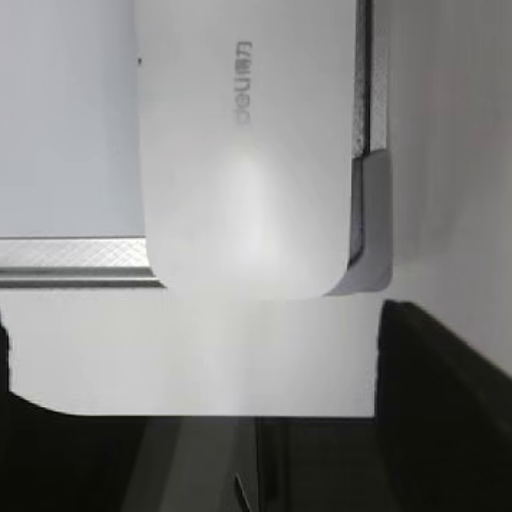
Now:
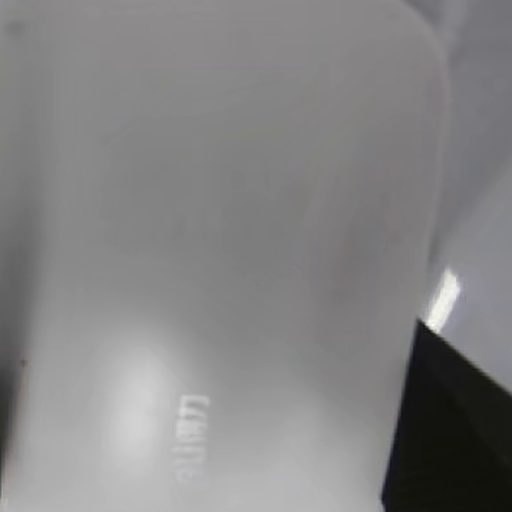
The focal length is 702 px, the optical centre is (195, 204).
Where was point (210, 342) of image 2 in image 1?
out of view
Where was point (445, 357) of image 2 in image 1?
on the gripper
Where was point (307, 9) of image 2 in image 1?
out of view
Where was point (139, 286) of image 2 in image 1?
out of view
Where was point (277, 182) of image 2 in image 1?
out of view
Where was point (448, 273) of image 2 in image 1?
out of view
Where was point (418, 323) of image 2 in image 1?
on the gripper
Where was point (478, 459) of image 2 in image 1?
on the gripper
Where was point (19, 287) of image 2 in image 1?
out of view
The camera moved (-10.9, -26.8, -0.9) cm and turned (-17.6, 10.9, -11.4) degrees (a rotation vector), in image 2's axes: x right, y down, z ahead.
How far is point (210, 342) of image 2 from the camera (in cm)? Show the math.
In image 1: out of view, so can't triangulate
Estimated depth ~ 9.7 cm
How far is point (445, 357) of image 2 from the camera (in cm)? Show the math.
In image 1: it moves with the camera, so can't triangulate
Estimated depth ~ 9.6 cm
